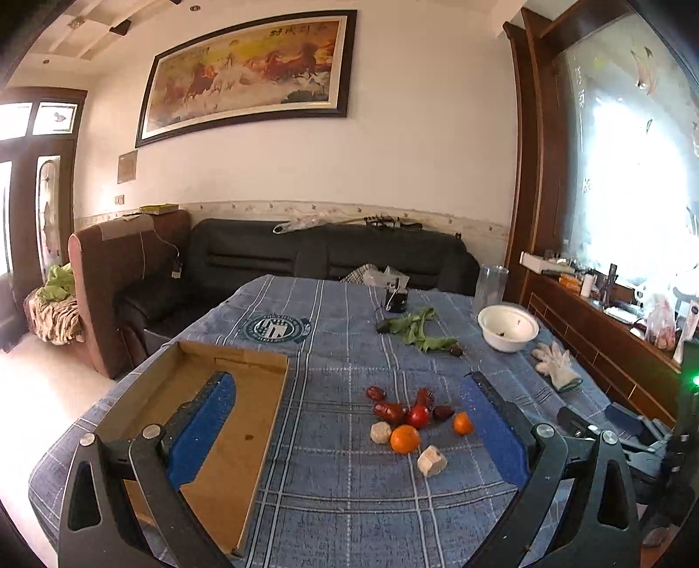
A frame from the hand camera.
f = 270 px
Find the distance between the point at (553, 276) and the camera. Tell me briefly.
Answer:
The camera is 35.4 in from the point at (553, 276).
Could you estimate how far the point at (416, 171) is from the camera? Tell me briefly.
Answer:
That's 60.1 in.
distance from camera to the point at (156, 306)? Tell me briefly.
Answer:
It's 46.7 in away.
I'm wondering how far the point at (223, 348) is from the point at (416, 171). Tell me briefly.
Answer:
Close to 61.3 in.
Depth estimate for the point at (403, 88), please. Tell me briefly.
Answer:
Somewhere near 53.0 in.
